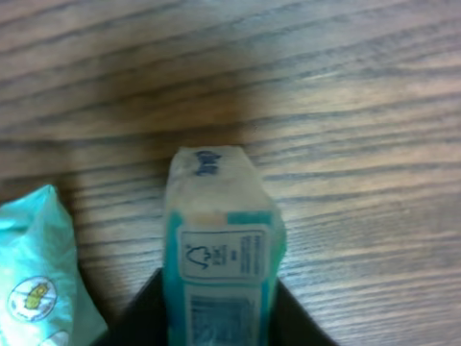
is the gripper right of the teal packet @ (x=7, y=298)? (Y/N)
Y.

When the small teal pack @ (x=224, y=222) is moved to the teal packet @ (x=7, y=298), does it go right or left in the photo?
Left.

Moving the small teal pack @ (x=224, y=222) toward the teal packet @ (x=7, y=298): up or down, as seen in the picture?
Down.

